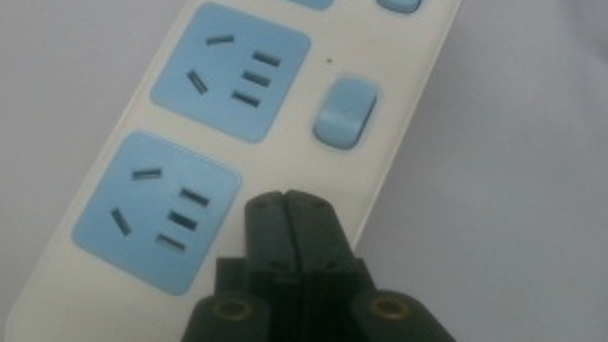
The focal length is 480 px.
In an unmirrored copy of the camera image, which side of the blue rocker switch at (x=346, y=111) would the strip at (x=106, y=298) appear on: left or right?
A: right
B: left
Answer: B
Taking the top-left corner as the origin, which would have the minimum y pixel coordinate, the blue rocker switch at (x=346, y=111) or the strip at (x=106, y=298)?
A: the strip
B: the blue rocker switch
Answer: B
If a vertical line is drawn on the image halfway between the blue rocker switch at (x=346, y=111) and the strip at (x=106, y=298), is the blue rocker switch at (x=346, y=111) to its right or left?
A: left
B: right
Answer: B
